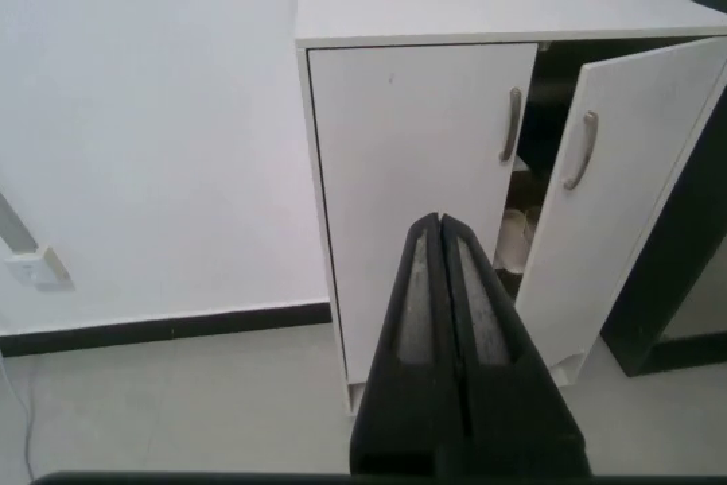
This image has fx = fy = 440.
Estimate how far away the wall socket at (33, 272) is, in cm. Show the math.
Physical size ≈ 7.9 cm
Opposite edges: (17, 278), (62, 264)
Size in pixels = √((62 − 17)² + (278 − 264)²) = 47 px
Distance = focal length × physical size ÷ size in pixels = 440 × 7.9 ÷ 47 = 74.0 cm
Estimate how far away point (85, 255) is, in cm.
75.6
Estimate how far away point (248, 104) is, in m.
0.632
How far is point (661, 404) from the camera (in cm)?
86.2
